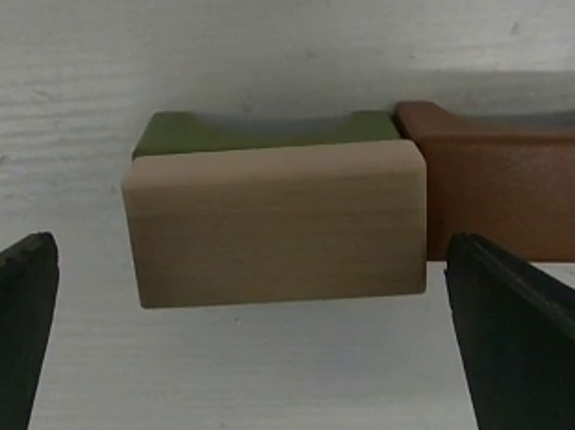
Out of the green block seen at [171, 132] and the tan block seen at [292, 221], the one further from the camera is the green block.
